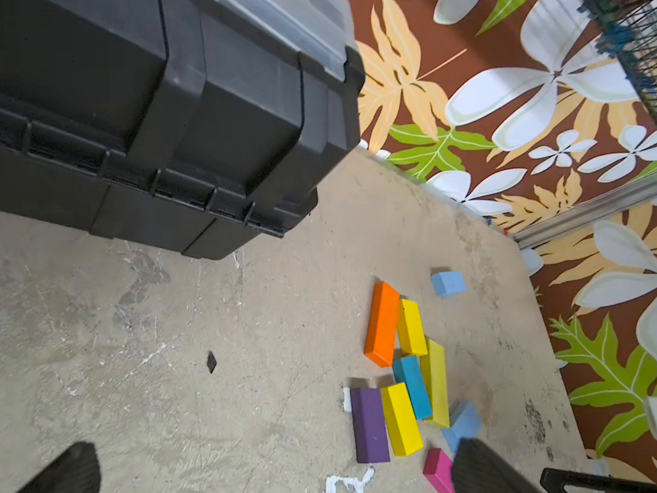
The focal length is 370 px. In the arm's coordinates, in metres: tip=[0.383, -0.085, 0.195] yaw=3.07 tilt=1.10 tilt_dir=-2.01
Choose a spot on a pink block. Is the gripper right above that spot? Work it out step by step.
Pink block: at (437, 463)
Where the gripper would land: (106, 471)
Offset right in the image ≈ 0.317 m
Offset up in the image ≈ 0.009 m
Image right, in the arm's axes = (cos(yaw), sin(yaw)) = (cos(3.07), sin(3.07)) = (-0.997, 0.072)
Image up, in the arm's axes = (-sin(yaw), cos(yaw)) = (-0.072, -0.997)
Move = offset right × image right + offset up × image up = 0.317 × (-0.997, 0.072) + 0.009 × (-0.072, -0.997) = (-0.317, 0.014) m
Target = tip + move = (0.383, -0.085) + (-0.317, 0.014) = (0.066, -0.071) m
Length of the move = √((-0.317)² + 0.014²) = 0.317 m
Lined up (within 0.02 m)? 0.317 ≥ 0.02, so no
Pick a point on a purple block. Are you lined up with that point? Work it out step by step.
Purple block: at (368, 406)
Where the gripper would land: (106, 471)
Offset right in the image ≈ 0.220 m
Offset up in the image ≈ 0.052 m
Image right, in the arm's axes = (cos(yaw), sin(yaw)) = (cos(3.07), sin(3.07)) = (-0.997, 0.072)
Image up, in the arm's axes = (-sin(yaw), cos(yaw)) = (-0.072, -0.997)
Move = offset right × image right + offset up × image up = 0.220 × (-0.997, 0.072) + 0.052 × (-0.072, -0.997) = (-0.223, -0.036) m
Target = tip + move = (0.383, -0.085) + (-0.223, -0.036) = (0.160, -0.121) m
Length of the move = √((-0.223)² + (-0.036)²) = 0.226 m
Lined up (within 0.02 m)? 0.226 ≥ 0.02, so no
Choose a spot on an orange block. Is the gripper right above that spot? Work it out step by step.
Orange block: at (386, 298)
Where the gripper would land: (106, 471)
Offset right in the image ≈ 0.267 m
Offset up in the image ≈ 0.167 m
Image right, in the arm's axes = (cos(yaw), sin(yaw)) = (cos(3.07), sin(3.07)) = (-0.997, 0.072)
Image up, in the arm's axes = (-sin(yaw), cos(yaw)) = (-0.072, -0.997)
Move = offset right × image right + offset up × image up = 0.267 × (-0.997, 0.072) + 0.167 × (-0.072, -0.997) = (-0.278, -0.147) m
Target = tip + move = (0.383, -0.085) + (-0.278, -0.147) = (0.105, -0.232) m
Length of the move = √((-0.278)² + (-0.147)²) = 0.314 m
Lined up (within 0.02 m)? 0.314 ≥ 0.02, so no
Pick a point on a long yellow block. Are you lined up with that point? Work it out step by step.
Long yellow block: at (412, 330)
Where the gripper would land: (106, 471)
Offset right in the image ≈ 0.305 m
Offset up in the image ≈ 0.137 m
Image right, in the arm's axes = (cos(yaw), sin(yaw)) = (cos(3.07), sin(3.07)) = (-0.997, 0.072)
Image up, in the arm's axes = (-sin(yaw), cos(yaw)) = (-0.072, -0.997)
Move = offset right × image right + offset up × image up = 0.305 × (-0.997, 0.072) + 0.137 × (-0.072, -0.997) = (-0.314, -0.115) m
Target = tip + move = (0.383, -0.085) + (-0.314, -0.115) = (0.069, -0.200) m
Length of the move = √((-0.314)² + (-0.115)²) = 0.334 m
Lined up (within 0.02 m)? 0.334 ≥ 0.02, so no
